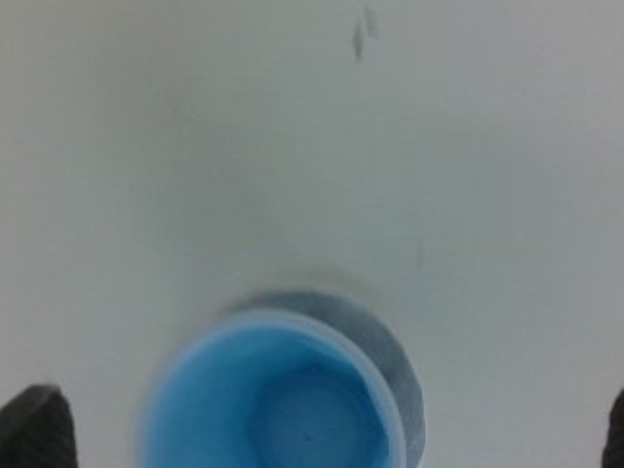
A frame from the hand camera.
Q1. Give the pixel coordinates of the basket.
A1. no basket in view

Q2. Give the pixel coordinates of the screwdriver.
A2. not in view

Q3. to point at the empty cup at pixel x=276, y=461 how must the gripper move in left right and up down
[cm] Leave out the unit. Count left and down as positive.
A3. 1.0, 10.3

